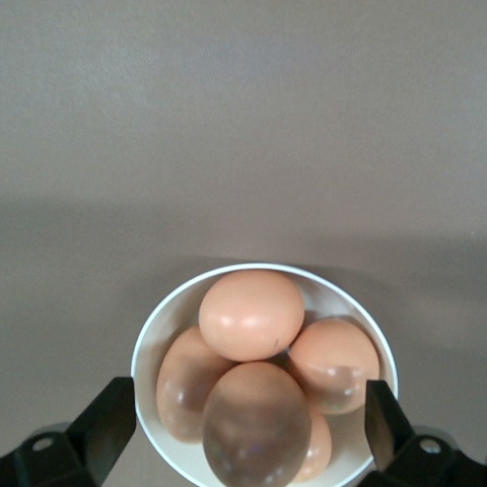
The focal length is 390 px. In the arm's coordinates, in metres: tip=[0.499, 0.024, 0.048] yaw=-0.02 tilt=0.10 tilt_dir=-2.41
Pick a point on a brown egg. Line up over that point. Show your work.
Brown egg: at (258, 418)
Where the gripper would land: (253, 388)
Offset right in the image ≈ 0.004 m
Offset up in the image ≈ -0.001 m
Image right, in the arm's axes = (cos(yaw), sin(yaw)) = (cos(-0.02), sin(-0.02)) = (1.000, -0.020)
Image up, in the arm's axes = (-sin(yaw), cos(yaw)) = (0.020, 1.000)
Move = offset right * image right + offset up * image up = 0.004 * (1.000, -0.020) + (-0.001) * (0.020, 1.000) = (0.004, -0.001) m
New position = tip + move = (0.499, 0.024) + (0.004, -0.001) = (0.503, 0.023) m
Length of the move = sqrt(0.004^2 + (-0.001)^2) = 0.004 m
Already lined up (within 0.02 m)? 0.004 < 0.02, so yes
